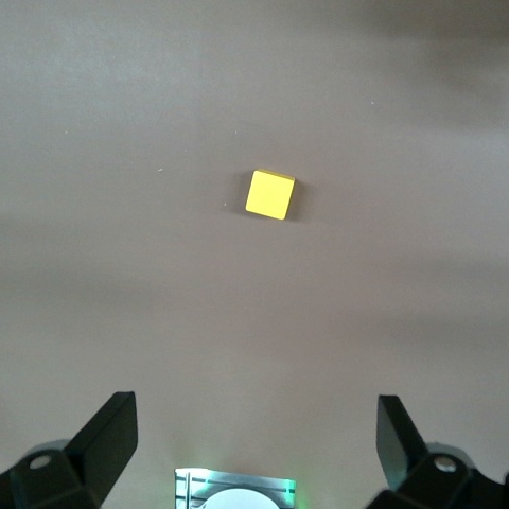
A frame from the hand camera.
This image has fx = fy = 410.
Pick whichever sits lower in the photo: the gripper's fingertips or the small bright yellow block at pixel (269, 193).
the gripper's fingertips
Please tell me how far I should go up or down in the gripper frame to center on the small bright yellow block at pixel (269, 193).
96 millimeters up
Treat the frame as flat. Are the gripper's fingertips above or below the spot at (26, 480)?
above
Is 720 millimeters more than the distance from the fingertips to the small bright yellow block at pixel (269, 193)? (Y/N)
Y
